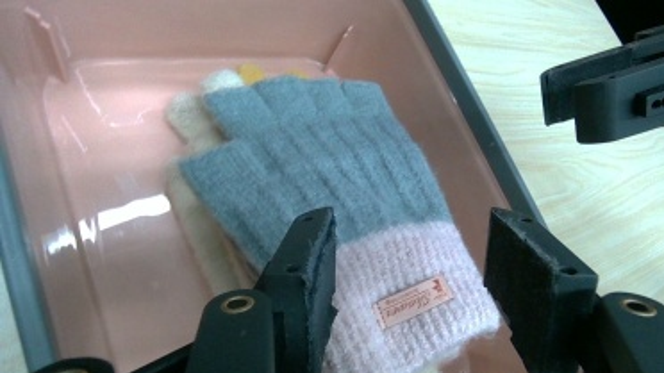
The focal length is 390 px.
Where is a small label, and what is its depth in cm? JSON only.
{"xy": [411, 300], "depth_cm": 14.4}
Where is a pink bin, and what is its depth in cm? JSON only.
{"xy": [109, 107], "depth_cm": 19.9}
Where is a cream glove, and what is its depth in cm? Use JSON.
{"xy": [202, 225], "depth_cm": 18.3}
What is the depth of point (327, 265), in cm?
9.2
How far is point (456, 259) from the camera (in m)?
0.160
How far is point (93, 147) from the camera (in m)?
0.189
